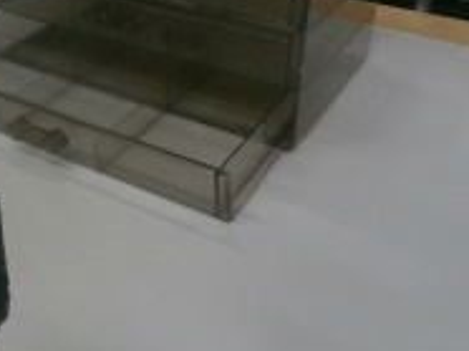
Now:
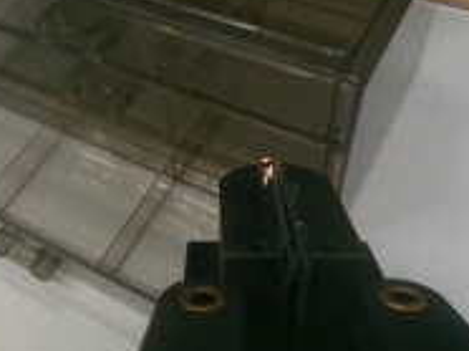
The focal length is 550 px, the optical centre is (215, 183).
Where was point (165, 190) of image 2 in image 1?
[157, 117]
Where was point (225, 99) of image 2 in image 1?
[213, 9]
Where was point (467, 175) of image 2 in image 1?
[402, 120]
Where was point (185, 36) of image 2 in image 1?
out of view
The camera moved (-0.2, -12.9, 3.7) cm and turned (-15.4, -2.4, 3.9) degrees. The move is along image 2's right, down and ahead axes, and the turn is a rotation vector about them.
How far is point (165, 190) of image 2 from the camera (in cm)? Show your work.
In image 1: (157, 117)
Lens distortion: small
With the camera's turn undone = (157, 117) rotated by (15.4, 2.4, -3.9) degrees = (167, -38)
Shift in y = -38 - 190 = -228 px
Pixels from centre = -38 - 183 = -221 px
Depth = (focal length * move down - pixels from centre * move ahead) / shift = (550 * (-12.9) - (-221) * 3.7) / (-228) = (-7095 - (-817.7)) / (-228) = -6277.3 / (-228) = 27.5 cm
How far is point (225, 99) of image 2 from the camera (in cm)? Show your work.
In image 1: (213, 9)
Lens distortion: small
With the camera's turn undone = (213, 9) rotated by (15.4, 2.4, -3.9) degrees = (219, -174)
Shift in y = -174 - 99 = -273 px
Pixels from centre = -174 - 183 = -357 px
Depth = (focal length * move down - pixels from centre * move ahead) / shift = (550 * (-12.9) - (-357) * 3.7) / (-273) = (-7095 - (-1320.9)) / (-273) = -5774.1 / (-273) = 21.2 cm
